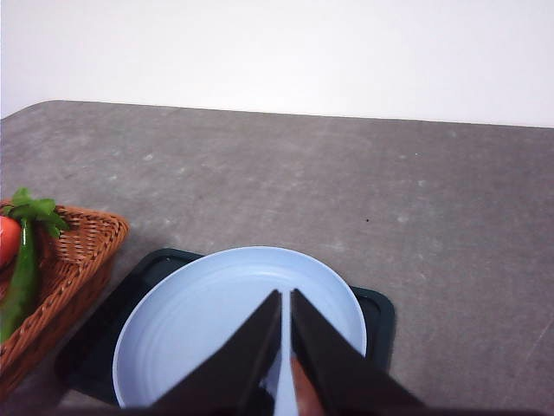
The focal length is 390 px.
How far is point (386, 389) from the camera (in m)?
0.070
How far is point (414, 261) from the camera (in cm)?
40.3
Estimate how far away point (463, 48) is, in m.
0.581
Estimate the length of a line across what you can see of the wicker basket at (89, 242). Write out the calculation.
Physical size: about 16.4 cm
Edge pixels: (23, 378), (89, 210)
Size in the image = sqrt((89 - 23)^2 + (378 - 210)^2) = 180 px
